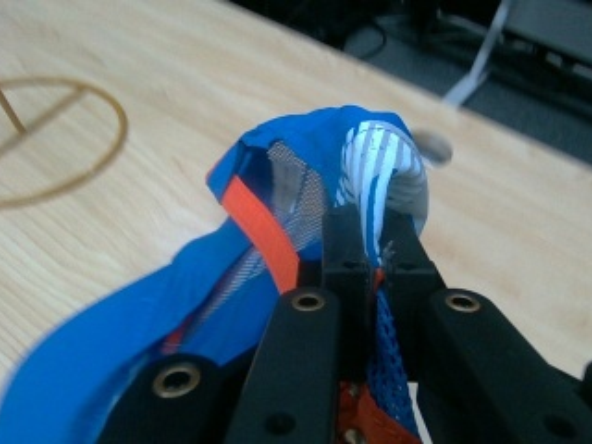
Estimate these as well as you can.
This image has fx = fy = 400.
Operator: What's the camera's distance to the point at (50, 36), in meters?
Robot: 0.445 meters.
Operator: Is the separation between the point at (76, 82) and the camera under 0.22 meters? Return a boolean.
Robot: False
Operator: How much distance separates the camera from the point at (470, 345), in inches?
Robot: 2.3 inches.
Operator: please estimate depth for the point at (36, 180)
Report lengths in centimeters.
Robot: 31.4 centimeters.
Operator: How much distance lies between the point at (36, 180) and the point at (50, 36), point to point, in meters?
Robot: 0.223 meters.
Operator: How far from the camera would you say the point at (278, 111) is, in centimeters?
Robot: 39.3 centimeters.
